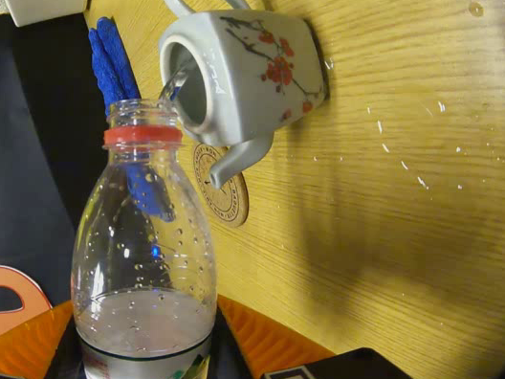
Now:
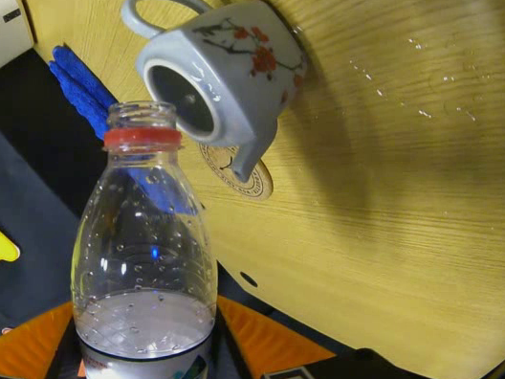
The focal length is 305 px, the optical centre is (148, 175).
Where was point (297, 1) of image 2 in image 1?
[338, 31]
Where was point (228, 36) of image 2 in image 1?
[252, 35]
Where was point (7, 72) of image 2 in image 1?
[48, 24]
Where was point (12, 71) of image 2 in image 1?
[54, 24]
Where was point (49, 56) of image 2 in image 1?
[93, 24]
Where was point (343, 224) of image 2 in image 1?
[301, 277]
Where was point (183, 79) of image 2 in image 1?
[193, 61]
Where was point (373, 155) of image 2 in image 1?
[353, 211]
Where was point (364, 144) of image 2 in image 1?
[349, 197]
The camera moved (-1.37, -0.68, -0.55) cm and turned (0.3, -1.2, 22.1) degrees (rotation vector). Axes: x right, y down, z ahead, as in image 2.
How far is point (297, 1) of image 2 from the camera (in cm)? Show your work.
In image 1: (338, 31)
Lens distortion: too large to triangulate
Depth: about 9.5 cm
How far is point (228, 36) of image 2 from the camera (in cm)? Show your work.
In image 1: (252, 35)
Lens distortion: too large to triangulate
Depth: about 9.3 cm
